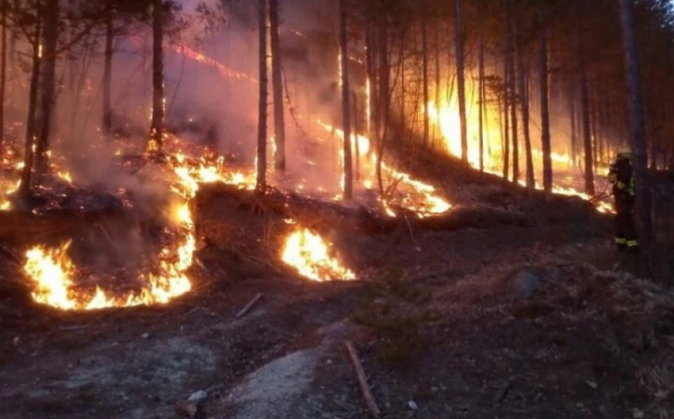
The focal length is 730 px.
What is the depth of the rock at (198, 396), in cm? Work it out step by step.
Opposite edges: (187, 400), (207, 393)
Actual size ≈ 25.2 cm
Size in the image = √((207 - 187)² + (400 - 393)²) = 21 px
Depth = focal length × actual size / size in the image = 730 × 25.2 / 21 = 876.0 cm
